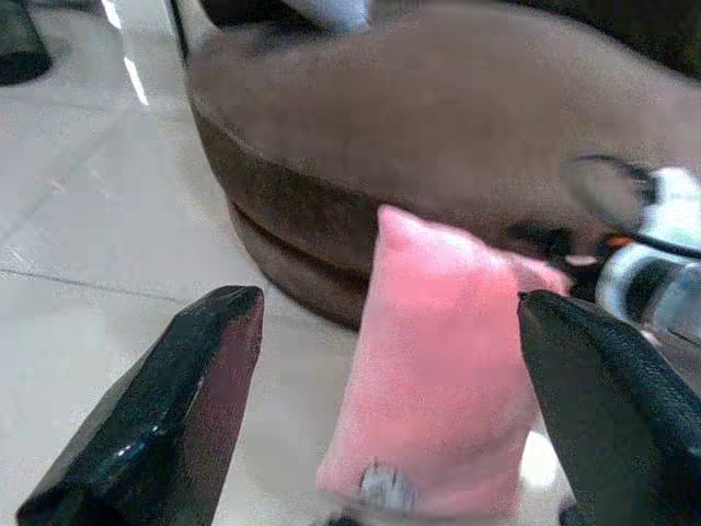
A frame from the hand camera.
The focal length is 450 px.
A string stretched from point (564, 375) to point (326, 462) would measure 510 mm.
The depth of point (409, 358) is 451 mm.
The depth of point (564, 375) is 82 mm.
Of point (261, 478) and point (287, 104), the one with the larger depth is point (261, 478).
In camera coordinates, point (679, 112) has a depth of 512 mm.
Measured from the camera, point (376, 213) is 474 mm away.
